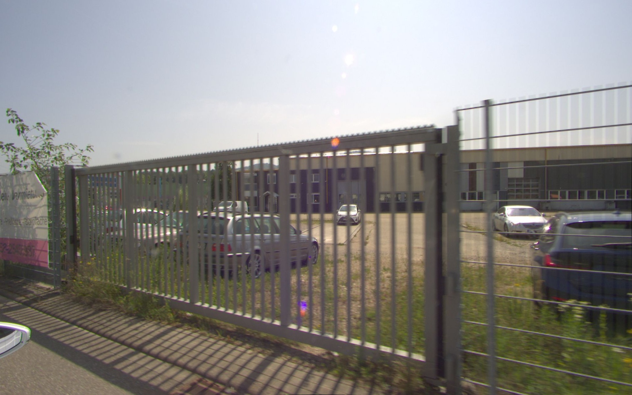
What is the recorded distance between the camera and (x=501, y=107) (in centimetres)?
207

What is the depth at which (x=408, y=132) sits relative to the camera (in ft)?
8.90

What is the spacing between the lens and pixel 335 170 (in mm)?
3073

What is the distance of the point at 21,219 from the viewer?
637 centimetres

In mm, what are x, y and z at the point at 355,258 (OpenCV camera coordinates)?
(1269, 1742, 10639)

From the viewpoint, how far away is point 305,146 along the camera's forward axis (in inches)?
127

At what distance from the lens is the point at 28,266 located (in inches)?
265

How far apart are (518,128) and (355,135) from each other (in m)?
1.32

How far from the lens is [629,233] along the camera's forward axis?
1.76 meters

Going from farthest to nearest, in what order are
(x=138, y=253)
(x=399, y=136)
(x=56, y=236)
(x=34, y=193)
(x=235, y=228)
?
(x=34, y=193)
(x=56, y=236)
(x=138, y=253)
(x=235, y=228)
(x=399, y=136)

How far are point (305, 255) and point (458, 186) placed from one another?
22.4 ft

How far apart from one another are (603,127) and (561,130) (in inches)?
7.4

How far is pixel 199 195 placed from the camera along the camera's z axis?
13.9 ft

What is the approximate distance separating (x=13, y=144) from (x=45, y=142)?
56 centimetres

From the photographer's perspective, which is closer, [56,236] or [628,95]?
[628,95]

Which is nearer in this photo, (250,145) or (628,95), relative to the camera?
(628,95)

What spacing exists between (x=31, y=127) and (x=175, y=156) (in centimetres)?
484

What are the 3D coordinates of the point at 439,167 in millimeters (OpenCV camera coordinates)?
(980, -277, 2566)

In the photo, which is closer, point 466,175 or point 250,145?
point 466,175

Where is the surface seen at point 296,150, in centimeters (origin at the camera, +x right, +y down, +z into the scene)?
(-21, -52, 329)

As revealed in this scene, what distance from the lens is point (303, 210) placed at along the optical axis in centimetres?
324

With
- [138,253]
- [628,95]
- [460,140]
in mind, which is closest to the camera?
[628,95]

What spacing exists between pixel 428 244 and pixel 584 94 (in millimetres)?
1347
